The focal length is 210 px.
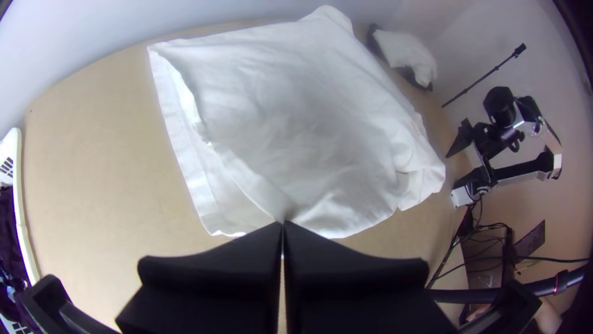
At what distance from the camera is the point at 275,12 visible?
552mm

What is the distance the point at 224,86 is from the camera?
1.119 feet

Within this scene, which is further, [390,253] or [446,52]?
[446,52]

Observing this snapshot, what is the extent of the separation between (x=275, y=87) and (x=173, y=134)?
202 millimetres

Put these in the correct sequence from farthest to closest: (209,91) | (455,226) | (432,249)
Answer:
(455,226) > (432,249) > (209,91)

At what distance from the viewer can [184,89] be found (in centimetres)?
31.6

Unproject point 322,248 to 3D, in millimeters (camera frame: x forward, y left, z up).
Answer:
(68, -14, -26)

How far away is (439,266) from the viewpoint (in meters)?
0.38

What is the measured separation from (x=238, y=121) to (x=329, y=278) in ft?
1.04

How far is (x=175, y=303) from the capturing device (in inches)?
1.38

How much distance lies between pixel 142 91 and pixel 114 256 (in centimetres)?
26.8

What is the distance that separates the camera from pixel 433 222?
16.02 inches

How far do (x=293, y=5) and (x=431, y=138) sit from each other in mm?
610

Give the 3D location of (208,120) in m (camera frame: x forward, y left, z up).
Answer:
(0.312, 0.114, 0.079)

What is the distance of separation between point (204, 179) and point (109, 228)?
6.38 inches

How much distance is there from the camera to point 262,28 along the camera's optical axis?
0.41 metres

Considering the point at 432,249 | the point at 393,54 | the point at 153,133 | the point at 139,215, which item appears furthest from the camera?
the point at 393,54

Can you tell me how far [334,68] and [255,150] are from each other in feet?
0.95

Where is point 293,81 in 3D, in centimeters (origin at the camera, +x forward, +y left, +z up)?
(39.5, -2.3, 17.8)

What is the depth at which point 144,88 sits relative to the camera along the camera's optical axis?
0.961 ft

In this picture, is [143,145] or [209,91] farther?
[209,91]

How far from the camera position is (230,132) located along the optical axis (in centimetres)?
31.7

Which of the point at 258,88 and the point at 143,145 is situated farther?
the point at 258,88
